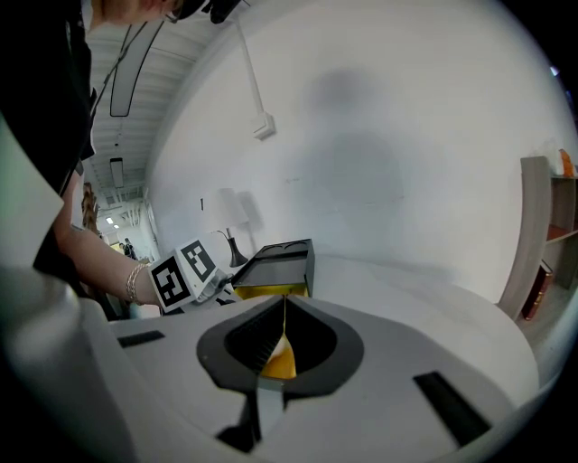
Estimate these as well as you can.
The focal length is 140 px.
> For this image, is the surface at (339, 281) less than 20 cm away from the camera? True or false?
false
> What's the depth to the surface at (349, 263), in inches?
Estimated at 16.7 in.
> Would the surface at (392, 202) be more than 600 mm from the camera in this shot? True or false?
false
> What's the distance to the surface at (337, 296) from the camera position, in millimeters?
It's about 297 mm away.
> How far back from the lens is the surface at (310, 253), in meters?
Its depth is about 0.410 m.
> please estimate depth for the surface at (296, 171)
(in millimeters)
It's roughly 508 mm from the lens.
